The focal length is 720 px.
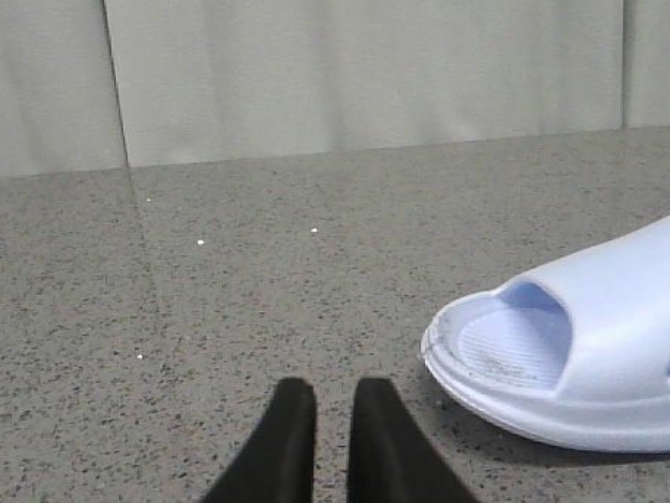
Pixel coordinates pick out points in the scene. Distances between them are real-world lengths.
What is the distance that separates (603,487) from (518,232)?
0.217 metres

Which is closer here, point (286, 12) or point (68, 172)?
point (286, 12)

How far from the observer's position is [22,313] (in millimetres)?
383

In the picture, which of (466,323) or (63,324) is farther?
(63,324)

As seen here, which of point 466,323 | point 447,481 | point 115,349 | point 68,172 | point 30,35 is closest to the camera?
point 447,481

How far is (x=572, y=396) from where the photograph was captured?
23.8 centimetres

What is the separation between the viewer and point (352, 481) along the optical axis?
106 millimetres

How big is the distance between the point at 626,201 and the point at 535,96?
7.38 inches

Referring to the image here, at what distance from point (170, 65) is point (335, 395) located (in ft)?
1.280

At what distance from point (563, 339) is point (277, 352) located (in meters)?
0.123

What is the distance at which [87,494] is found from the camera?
25.1 centimetres

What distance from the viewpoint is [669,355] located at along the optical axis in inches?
9.39

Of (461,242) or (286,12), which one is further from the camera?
(286,12)

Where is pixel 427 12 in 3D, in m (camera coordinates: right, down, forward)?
(0.077, -0.198, 0.594)

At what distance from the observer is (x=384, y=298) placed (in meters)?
0.369

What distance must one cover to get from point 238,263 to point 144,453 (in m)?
0.169

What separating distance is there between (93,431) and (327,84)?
403 millimetres

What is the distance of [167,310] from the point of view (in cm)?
37.4

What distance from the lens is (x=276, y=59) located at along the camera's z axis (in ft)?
1.960

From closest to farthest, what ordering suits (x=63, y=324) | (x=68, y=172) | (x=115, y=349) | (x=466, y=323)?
(x=466, y=323) → (x=115, y=349) → (x=63, y=324) → (x=68, y=172)

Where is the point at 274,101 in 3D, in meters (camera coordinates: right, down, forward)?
(-0.051, -0.128, 0.611)

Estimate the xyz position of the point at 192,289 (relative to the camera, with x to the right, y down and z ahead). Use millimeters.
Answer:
(-77, 21, 394)

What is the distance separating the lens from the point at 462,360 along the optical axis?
0.263m
